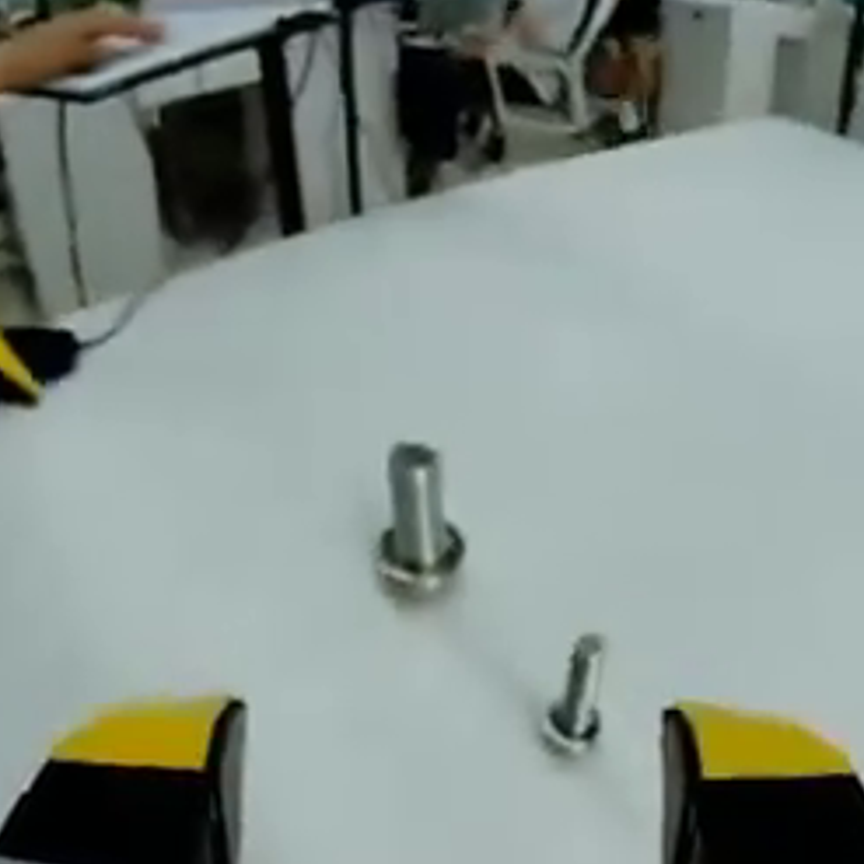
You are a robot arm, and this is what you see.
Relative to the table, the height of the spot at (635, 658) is 0 mm.
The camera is 234 mm above the table.
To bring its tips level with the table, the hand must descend 112 mm.
